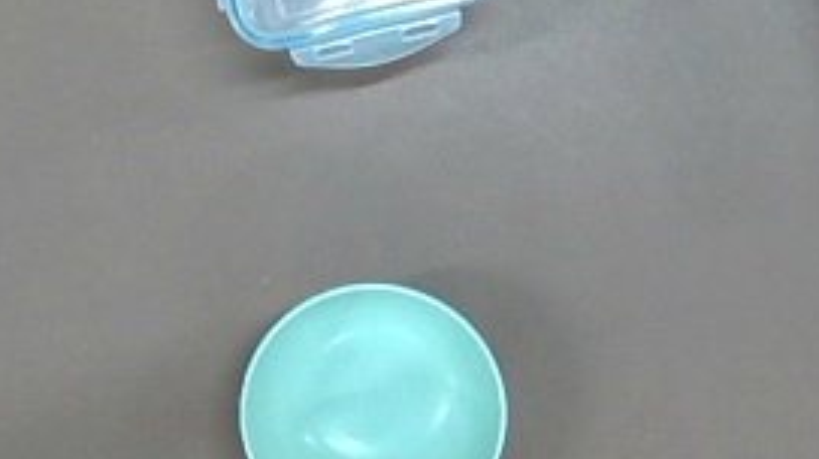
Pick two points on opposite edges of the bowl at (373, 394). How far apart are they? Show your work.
Real span ~ 13.9 cm
Edges: (240, 415), (506, 415)
Span in pixels = 506 - 240 = 266 px
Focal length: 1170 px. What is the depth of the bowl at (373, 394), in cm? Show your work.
Depth = focal length * real span / span in pixels = 1170 * 13.9 / 266 = 61.1 cm
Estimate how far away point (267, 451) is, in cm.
61.3
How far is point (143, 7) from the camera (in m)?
0.613
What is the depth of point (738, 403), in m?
0.636
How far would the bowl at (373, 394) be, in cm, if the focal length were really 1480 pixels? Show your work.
Depth = focal length * real span / span in pixels = 1480 * 13.9 / 266 = 77.3 cm
